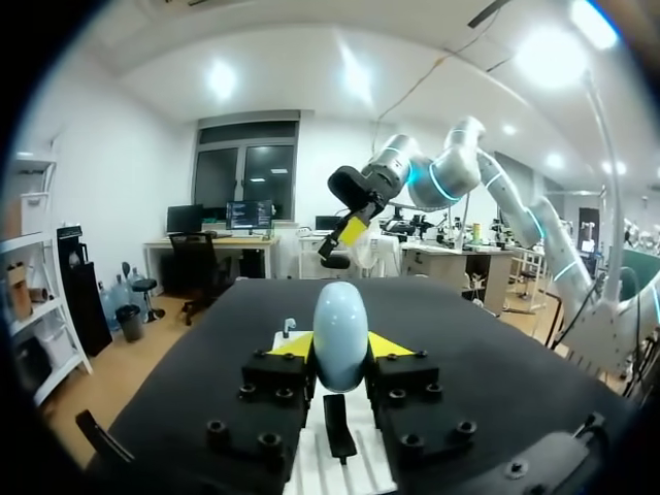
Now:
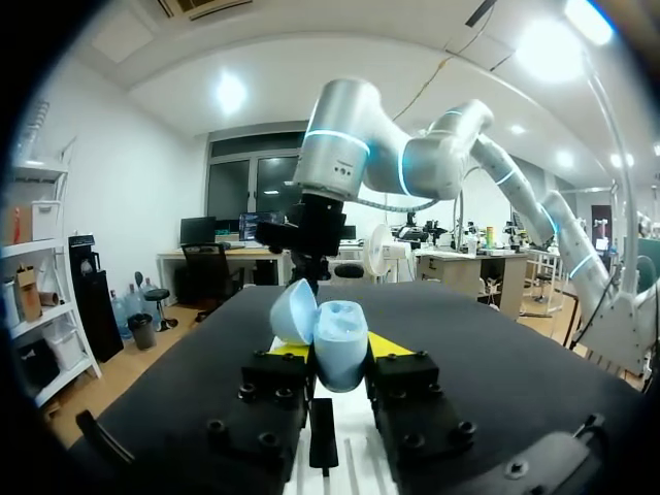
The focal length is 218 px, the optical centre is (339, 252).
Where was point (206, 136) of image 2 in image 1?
[195, 123]
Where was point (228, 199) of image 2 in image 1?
[215, 187]
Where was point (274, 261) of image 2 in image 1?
[261, 250]
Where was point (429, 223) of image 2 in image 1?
[416, 217]
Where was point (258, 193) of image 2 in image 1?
[245, 181]
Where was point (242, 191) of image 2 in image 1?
[229, 179]
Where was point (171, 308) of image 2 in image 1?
[158, 298]
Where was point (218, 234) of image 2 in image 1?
[204, 223]
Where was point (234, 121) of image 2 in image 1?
[224, 108]
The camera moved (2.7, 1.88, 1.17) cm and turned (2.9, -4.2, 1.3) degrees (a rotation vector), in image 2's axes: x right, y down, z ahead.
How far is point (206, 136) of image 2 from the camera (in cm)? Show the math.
Same point in image 1: (195, 123)
Lens distortion: too large to triangulate
Depth by eye ~ 255.7 cm
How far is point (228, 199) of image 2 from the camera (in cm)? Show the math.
Same point in image 1: (215, 187)
Lens distortion: too large to triangulate
Depth by eye ~ 273.0 cm
